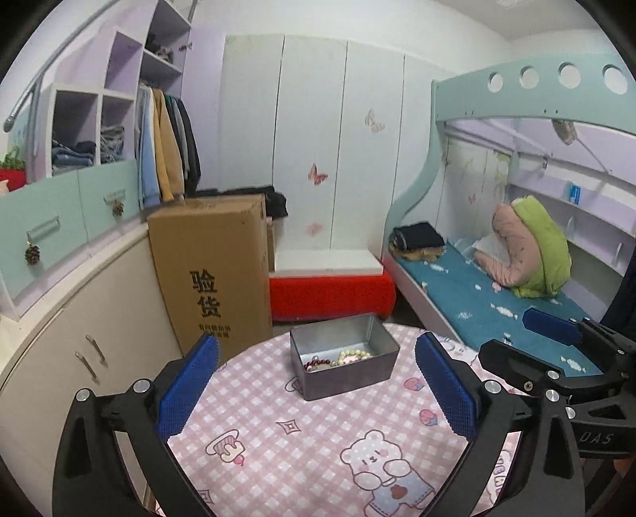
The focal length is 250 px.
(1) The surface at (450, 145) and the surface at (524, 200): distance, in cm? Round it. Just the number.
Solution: 67
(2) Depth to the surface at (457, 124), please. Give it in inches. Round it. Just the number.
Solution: 53
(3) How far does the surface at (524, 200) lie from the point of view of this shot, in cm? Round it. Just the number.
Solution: 116
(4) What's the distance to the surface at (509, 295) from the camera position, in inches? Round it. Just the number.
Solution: 44
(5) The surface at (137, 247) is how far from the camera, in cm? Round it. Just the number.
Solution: 74
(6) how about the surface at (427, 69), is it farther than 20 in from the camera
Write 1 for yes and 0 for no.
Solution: 1
